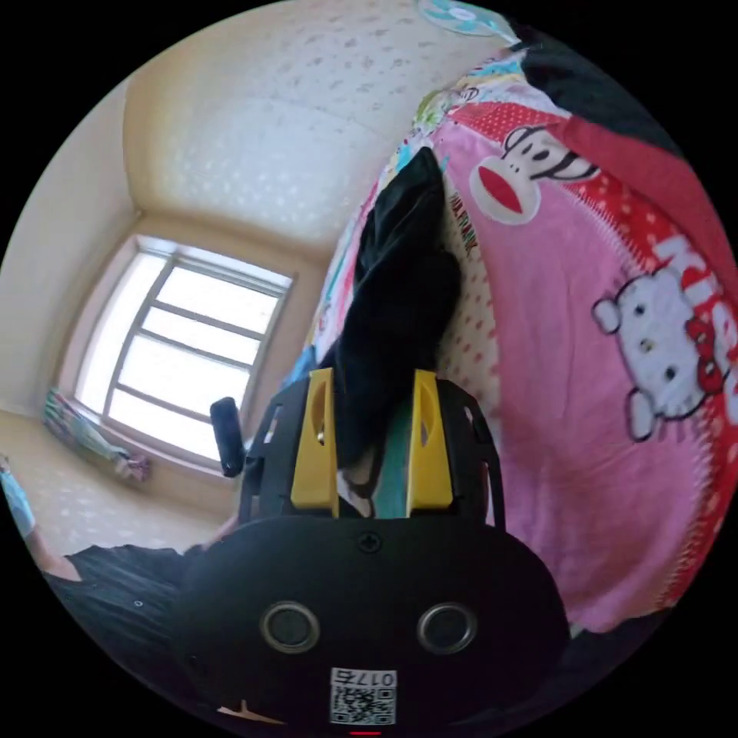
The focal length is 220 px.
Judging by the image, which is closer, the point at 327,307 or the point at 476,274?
the point at 476,274

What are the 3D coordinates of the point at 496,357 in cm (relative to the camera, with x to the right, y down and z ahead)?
(10.8, -1.8, 16.6)

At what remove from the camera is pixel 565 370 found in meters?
0.108

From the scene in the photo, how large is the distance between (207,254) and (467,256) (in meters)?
2.969

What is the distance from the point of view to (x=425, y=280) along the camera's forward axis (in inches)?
8.95

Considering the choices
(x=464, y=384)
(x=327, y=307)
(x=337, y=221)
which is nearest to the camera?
(x=464, y=384)

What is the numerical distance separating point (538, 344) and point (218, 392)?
95.68 inches

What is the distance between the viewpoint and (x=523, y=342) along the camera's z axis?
0.472 feet

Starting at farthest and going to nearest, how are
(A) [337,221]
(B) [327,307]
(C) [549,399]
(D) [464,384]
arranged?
1. (A) [337,221]
2. (B) [327,307]
3. (D) [464,384]
4. (C) [549,399]

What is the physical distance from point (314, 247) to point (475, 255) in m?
2.538

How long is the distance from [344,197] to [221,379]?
215.0cm

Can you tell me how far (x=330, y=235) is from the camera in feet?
6.655

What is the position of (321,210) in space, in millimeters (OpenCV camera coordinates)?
(-482, -1674, 1742)

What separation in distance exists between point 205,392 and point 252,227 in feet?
6.321

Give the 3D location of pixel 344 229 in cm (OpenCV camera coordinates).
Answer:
(-26.5, -155.2, 193.6)

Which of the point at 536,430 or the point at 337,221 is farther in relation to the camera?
the point at 337,221

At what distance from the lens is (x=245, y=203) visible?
63.98 inches

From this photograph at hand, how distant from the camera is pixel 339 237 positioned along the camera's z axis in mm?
2035

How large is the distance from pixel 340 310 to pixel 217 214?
2.460 metres

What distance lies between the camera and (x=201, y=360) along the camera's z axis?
1.881 metres

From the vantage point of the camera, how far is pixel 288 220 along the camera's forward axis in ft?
6.111

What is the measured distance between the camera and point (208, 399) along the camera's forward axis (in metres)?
1.834

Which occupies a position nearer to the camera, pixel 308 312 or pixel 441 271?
pixel 441 271
